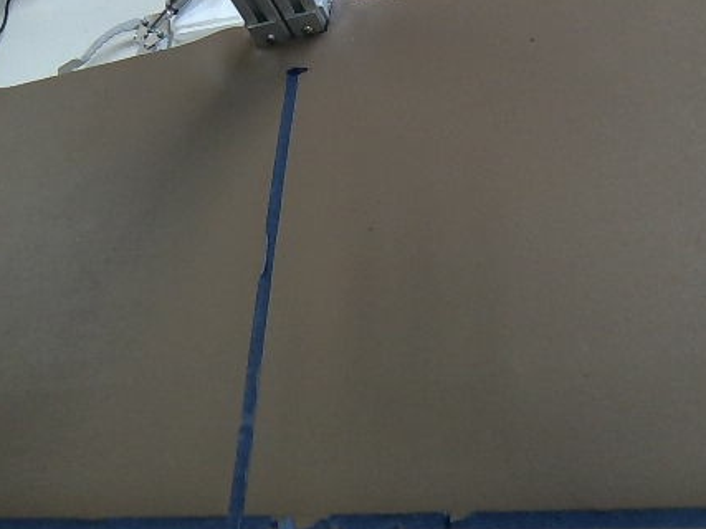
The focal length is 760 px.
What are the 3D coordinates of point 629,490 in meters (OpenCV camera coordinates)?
(0.136, 0.111, 0.373)

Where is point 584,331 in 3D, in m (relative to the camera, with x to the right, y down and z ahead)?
(0.128, 0.037, 0.418)

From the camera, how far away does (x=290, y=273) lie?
0.512 m

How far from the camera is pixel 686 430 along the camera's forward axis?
1.232ft

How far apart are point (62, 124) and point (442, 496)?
0.475 metres

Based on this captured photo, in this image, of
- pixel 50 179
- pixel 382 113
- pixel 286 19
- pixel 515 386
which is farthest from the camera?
pixel 50 179

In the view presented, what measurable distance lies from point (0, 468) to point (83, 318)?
0.113 meters

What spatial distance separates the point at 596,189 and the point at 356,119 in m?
0.184

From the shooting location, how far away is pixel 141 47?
84.9 centimetres

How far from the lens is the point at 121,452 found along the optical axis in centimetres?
49.5

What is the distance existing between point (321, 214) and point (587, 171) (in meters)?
0.178

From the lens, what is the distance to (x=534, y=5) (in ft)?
1.779

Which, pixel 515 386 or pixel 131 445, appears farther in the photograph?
pixel 131 445

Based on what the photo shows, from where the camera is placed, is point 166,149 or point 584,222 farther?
point 166,149

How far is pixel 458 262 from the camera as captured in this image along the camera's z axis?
1.537ft

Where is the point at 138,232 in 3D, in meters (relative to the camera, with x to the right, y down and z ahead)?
(-0.162, -0.024, 0.583)

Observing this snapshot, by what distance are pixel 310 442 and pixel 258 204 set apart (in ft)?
0.603

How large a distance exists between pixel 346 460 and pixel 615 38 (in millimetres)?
325

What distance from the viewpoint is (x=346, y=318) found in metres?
0.479

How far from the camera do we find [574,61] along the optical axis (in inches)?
19.93

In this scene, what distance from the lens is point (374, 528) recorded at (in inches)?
16.22

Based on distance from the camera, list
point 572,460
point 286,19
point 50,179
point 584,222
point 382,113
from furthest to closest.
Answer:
point 50,179
point 286,19
point 382,113
point 584,222
point 572,460

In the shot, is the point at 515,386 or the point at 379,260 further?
the point at 379,260
